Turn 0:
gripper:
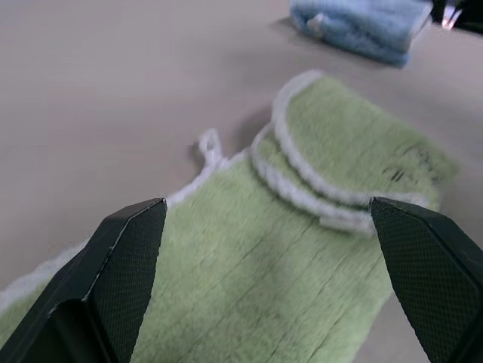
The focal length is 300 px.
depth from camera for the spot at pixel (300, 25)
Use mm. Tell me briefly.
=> It's about 378 millimeters away.
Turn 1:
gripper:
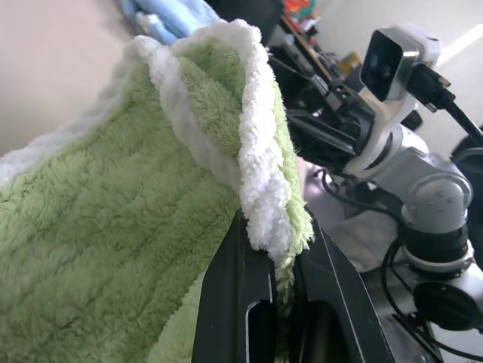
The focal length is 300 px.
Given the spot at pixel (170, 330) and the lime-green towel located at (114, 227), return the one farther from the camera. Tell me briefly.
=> The farther one is the lime-green towel located at (114, 227).
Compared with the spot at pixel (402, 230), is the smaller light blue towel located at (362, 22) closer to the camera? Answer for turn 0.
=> no
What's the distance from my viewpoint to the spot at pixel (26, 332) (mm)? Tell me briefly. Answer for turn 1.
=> 85 millimeters or so.
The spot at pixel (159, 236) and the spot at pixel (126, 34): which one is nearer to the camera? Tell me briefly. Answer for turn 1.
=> Going with the spot at pixel (159, 236).
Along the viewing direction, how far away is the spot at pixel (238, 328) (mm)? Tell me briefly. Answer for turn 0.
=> It's 120 millimeters away.
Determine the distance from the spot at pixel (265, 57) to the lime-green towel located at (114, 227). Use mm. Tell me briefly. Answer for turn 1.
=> Approximately 74 millimeters.
